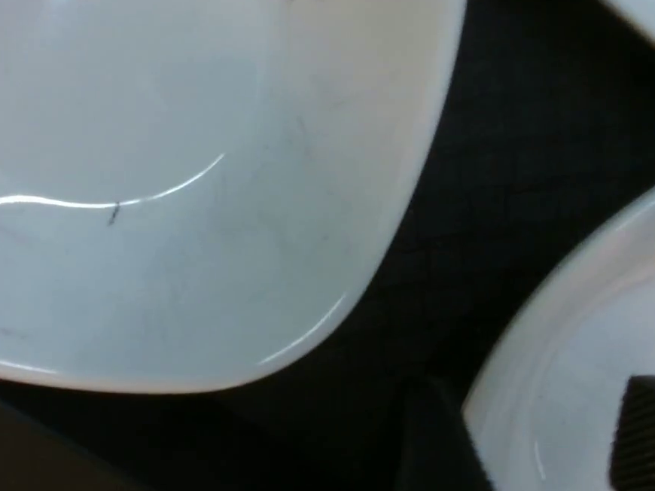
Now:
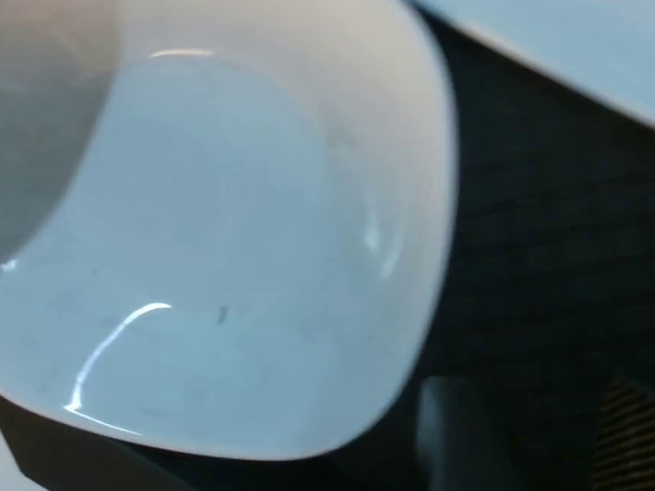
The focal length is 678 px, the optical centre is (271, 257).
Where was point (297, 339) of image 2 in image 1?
[215, 246]
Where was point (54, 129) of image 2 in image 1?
out of view
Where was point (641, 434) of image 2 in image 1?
on the gripper
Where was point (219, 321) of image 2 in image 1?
[107, 223]
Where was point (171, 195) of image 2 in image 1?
[53, 46]
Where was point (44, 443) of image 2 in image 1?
out of view
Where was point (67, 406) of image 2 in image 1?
out of view
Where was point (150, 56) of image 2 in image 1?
out of view
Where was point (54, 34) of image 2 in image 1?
out of view
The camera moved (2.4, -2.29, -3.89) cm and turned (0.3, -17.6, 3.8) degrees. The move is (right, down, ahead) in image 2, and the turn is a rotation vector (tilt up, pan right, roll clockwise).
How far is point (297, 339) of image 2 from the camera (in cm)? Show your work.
In image 1: (215, 246)
Lens distortion: small
Without the rotation = (215, 246) rotated by (-0.3, 17.6, -3.8) degrees = (425, 246)
Parallax in x = 425 - 297 = 128 px
Pixels from centre = 425 - 271 = 154 px
Depth = (focal length · move right - pixels from centre · move ahead) / parallax = (678 · 2.4 - 154 · (-3.89)) / 128 = (1627.2 - (-599.06)) / 128 = 2226.26 / 128 = 17.4 cm
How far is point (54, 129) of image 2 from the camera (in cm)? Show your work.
In image 1: out of view, so can't triangulate
Depth ≈ 17.9 cm
